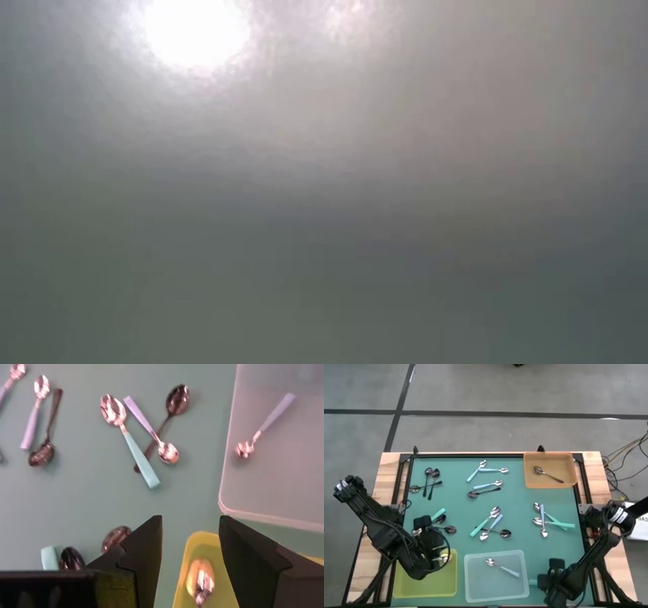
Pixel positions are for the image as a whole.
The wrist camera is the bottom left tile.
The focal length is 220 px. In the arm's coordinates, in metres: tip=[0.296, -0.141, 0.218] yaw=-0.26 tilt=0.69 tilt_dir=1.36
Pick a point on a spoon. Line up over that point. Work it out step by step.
Spoon: pixel (200, 579)
Where the gripper would land: (185, 549)
Offset right in the image: about 0.019 m
Offset up in the image: about -0.037 m
Image right, in the arm's axes = (cos(yaw), sin(yaw)) = (cos(-0.26), sin(-0.26)) = (0.966, -0.257)
Image up, in the arm's axes = (-sin(yaw), cos(yaw)) = (0.257, 0.966)
Move = offset right * image right + offset up * image up = 0.019 * (0.966, -0.257) + (-0.037) * (0.257, 0.966) = (0.009, -0.041) m
Target = tip + move = (0.296, -0.141) + (0.009, -0.041) = (0.305, -0.182) m
Distance to move = sqrt(0.009^2 + (-0.041)^2) = 0.042 m
Lined up already (within 0.02 m)? 0.042 >= 0.02, so no
